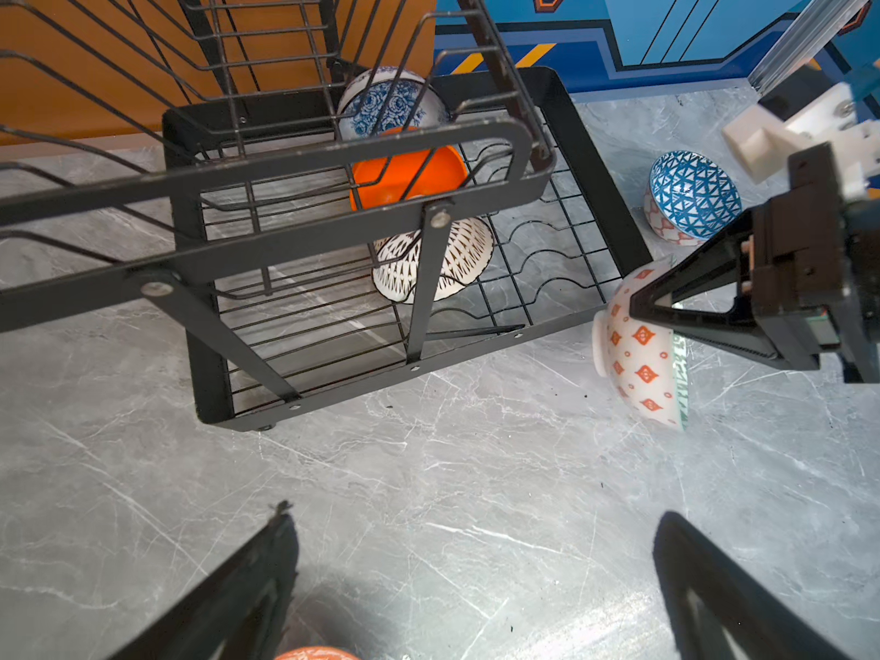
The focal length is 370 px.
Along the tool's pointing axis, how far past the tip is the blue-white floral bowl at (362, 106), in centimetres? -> The blue-white floral bowl at (362, 106): 31.4 cm.
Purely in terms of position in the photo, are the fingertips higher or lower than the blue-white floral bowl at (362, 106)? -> The fingertips are lower in the photo.
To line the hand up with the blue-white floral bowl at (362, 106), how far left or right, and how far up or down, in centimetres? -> You'd go 9.9 cm left and 10.2 cm up.
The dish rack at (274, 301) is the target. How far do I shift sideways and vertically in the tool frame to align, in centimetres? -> Shift 19.7 cm left and 5.7 cm down.
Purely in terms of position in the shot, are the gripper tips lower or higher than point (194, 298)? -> In the shot, the gripper tips appear lower than point (194, 298).
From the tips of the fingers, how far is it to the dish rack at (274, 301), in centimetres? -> The dish rack at (274, 301) is 34.5 cm away.
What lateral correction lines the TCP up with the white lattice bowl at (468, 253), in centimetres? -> From here, 0.6 cm left.
